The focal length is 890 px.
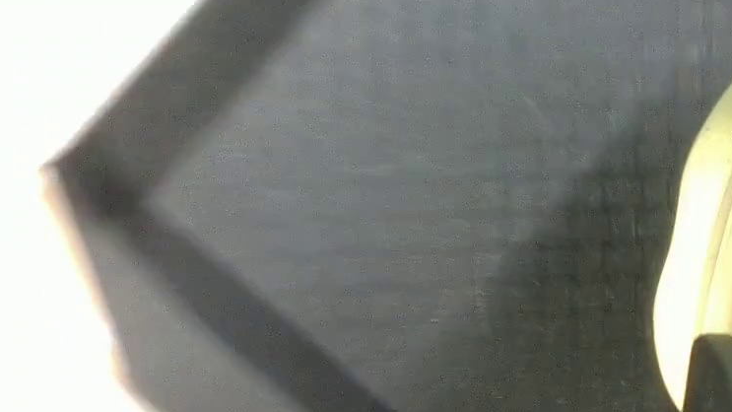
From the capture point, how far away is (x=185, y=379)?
266 millimetres

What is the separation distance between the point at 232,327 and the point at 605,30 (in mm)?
142

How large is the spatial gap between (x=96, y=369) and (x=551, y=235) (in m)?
0.139

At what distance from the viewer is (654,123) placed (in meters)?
0.269

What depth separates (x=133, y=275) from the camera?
0.262 meters

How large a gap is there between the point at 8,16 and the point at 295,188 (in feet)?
0.291

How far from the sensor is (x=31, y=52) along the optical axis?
0.816 feet

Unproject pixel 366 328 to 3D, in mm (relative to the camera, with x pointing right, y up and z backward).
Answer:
(0, -37, -270)

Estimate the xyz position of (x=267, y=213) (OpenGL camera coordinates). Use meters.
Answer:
(-0.028, -0.002, -0.262)

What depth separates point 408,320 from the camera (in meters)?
0.271

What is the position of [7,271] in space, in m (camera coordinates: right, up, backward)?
(-0.099, -0.018, -0.260)

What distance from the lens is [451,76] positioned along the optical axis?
26.1 cm

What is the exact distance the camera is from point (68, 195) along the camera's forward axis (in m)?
0.257

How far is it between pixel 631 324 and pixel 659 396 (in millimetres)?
27

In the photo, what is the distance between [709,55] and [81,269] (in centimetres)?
19.7

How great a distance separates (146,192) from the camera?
10.18 inches

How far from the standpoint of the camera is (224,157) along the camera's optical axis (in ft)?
0.848
